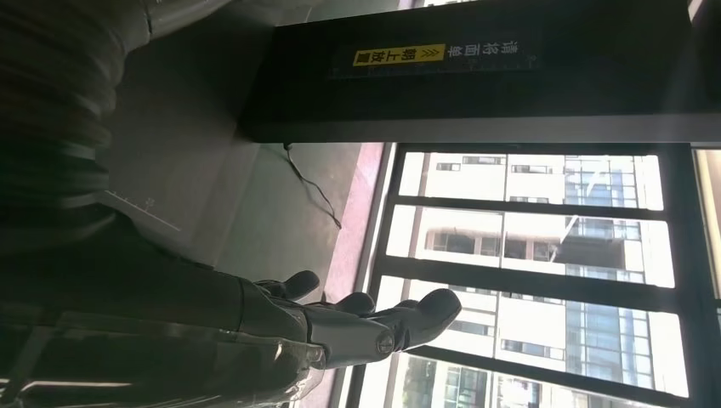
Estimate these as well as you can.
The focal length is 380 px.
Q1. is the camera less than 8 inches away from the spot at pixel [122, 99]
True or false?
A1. False

